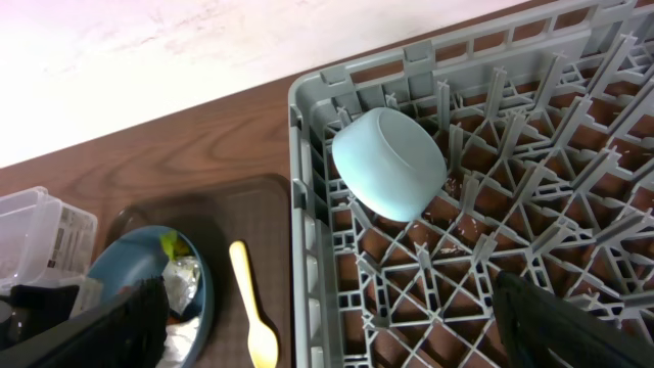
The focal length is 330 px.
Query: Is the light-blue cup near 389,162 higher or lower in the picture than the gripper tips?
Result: Higher.
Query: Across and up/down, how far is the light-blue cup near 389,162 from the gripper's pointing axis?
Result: 2.3 in to the right and 1.5 in down.
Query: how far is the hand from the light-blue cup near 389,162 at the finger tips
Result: ~8.7 in.
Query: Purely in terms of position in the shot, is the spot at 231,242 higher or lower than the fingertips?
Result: Higher.
